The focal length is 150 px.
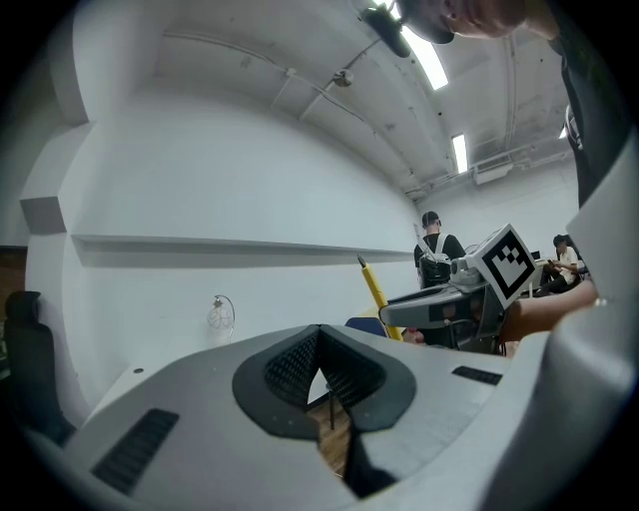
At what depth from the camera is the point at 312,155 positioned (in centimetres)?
139.2

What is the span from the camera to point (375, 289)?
194 millimetres

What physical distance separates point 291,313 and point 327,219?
84.8cm

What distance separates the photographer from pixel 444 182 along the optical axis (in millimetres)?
2852

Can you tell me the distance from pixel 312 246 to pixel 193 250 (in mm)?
820

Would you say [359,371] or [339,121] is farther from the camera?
[339,121]

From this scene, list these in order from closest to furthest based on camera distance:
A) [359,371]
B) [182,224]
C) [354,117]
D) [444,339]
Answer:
[359,371] → [444,339] → [182,224] → [354,117]

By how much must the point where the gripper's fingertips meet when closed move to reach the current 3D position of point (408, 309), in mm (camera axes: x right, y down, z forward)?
(98, 14, 46)

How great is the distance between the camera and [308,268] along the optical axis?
1.254 metres

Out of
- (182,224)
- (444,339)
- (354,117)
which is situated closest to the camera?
(444,339)

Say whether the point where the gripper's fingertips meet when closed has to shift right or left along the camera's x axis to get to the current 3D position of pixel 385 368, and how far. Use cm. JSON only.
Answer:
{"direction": "right", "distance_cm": 2.2}

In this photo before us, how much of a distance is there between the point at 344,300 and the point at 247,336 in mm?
947

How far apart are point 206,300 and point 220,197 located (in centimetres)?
62.3

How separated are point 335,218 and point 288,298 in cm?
83.5

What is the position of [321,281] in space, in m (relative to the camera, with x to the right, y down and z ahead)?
(0.028, 0.260, 1.319)

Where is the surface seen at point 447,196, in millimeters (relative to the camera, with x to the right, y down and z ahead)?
(3316, -1461, 3045)

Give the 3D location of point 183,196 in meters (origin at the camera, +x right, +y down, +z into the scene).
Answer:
(-0.746, -0.312, 0.634)

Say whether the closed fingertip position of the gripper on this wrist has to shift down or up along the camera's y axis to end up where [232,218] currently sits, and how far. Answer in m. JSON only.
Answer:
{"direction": "up", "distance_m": 0.257}

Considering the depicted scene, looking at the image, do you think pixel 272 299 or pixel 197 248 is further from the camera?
pixel 272 299

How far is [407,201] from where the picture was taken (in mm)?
3286

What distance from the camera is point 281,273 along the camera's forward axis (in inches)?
43.13

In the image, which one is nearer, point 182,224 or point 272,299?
point 182,224

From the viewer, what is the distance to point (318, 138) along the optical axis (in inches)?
60.70

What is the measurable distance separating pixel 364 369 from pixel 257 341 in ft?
0.202

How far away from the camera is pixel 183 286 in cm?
68.2

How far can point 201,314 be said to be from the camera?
0.715 meters

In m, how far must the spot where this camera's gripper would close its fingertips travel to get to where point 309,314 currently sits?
1.157
